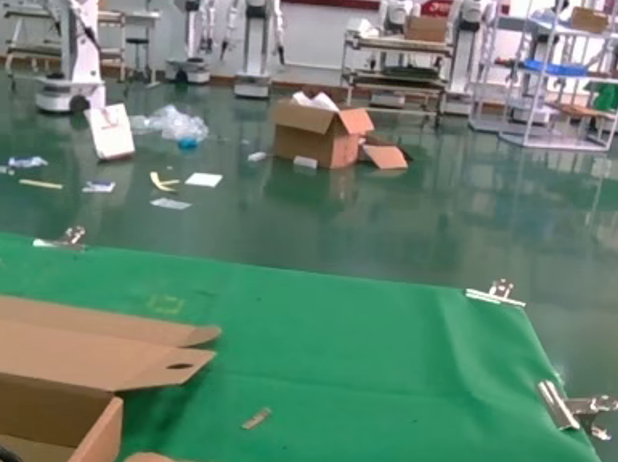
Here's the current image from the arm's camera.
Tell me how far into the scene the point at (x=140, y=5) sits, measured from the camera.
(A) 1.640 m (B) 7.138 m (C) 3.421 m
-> (B) 7.138 m
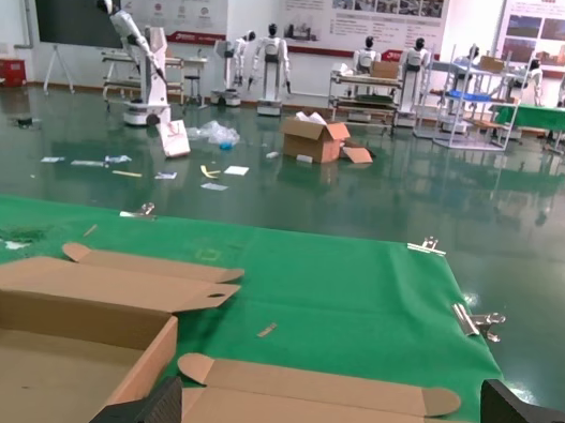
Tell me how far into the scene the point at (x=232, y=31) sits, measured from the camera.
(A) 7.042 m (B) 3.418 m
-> (A) 7.042 m
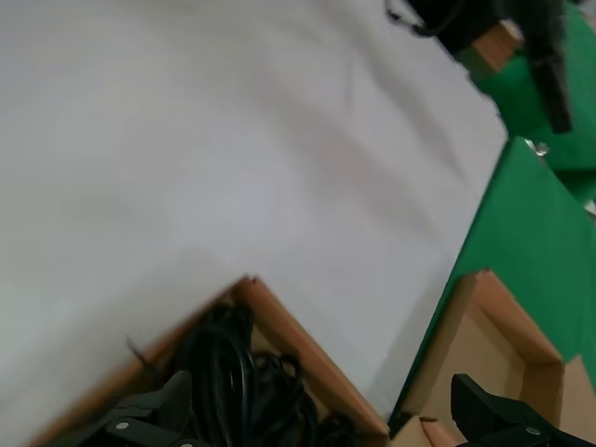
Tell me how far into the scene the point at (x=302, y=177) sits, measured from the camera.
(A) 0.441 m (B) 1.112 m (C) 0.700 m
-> (A) 0.441 m
